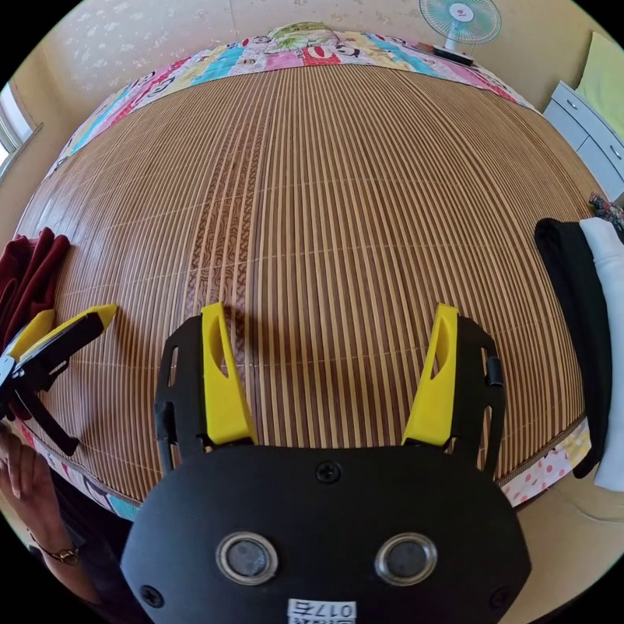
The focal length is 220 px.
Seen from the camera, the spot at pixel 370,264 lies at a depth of 17 centimeters.
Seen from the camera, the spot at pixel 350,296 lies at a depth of 16 centimeters.
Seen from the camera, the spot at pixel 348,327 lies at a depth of 15 centimeters.
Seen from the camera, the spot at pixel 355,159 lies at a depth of 20 centimeters.
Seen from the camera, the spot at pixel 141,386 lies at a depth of 15 centimeters.
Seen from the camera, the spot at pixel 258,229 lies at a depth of 18 centimeters.
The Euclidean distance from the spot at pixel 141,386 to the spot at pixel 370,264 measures 22 centimeters.
